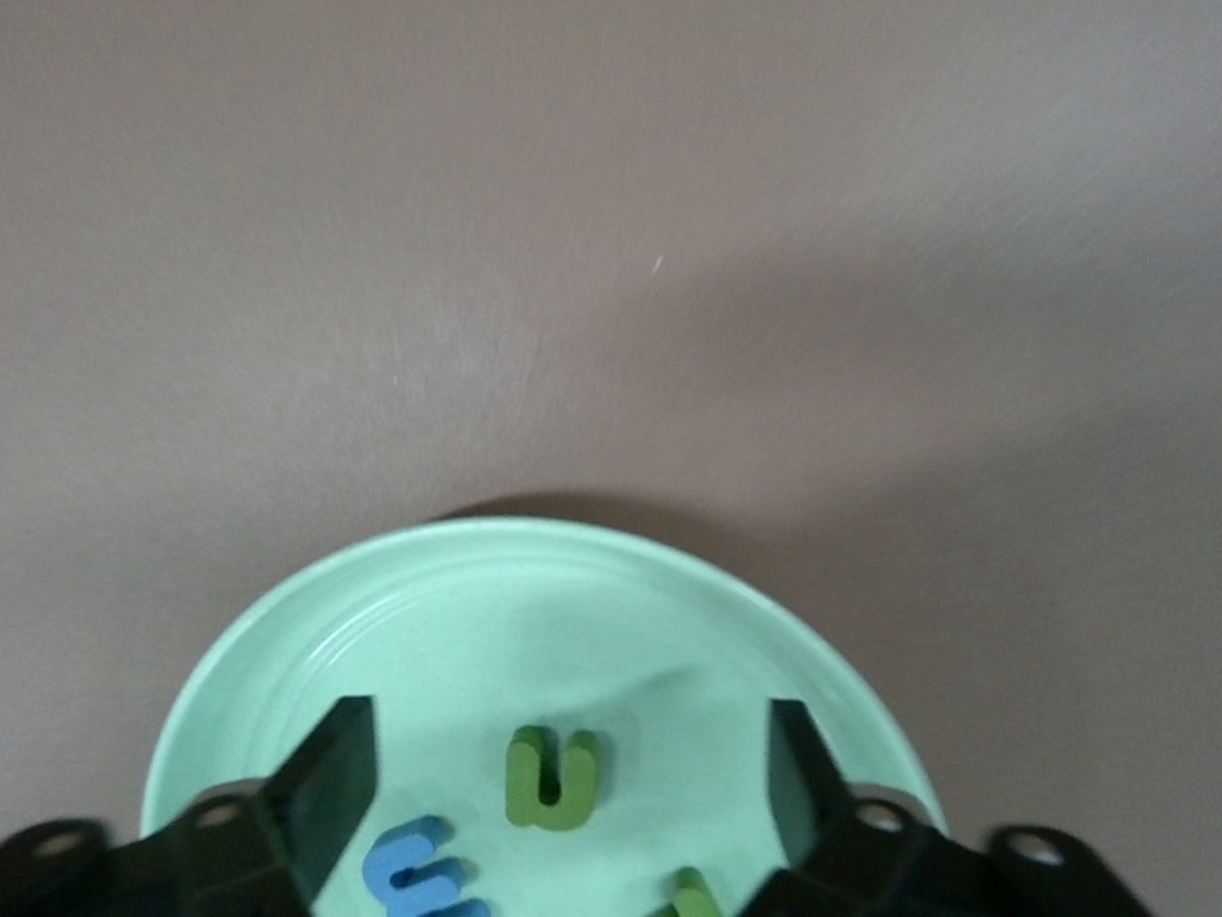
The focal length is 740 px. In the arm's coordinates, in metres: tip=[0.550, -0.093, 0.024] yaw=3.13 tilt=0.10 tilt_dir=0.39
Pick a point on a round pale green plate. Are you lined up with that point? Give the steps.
Round pale green plate: pixel (482, 629)
Going straight down, the gripper lands at: (587, 692)
Offset right in the image: about -0.027 m
Offset up in the image: about 0.018 m
Image right, in the arm's axes = (cos(yaw), sin(yaw)) = (cos(3.13), sin(3.13)) = (-1.000, 0.012)
Image up, in the arm's axes = (-sin(yaw), cos(yaw)) = (-0.012, -1.000)
Move = offset right * image right + offset up * image up = -0.027 * (-1.000, 0.012) + 0.018 * (-0.012, -1.000) = (0.027, -0.018) m
Target = tip + move = (0.550, -0.093) + (0.027, -0.018) = (0.577, -0.111) m
Distance to move = sqrt(0.027^2 + (-0.018)^2) = 0.032 m
Lined up (within 0.02 m)? 0.032 >= 0.02, so no
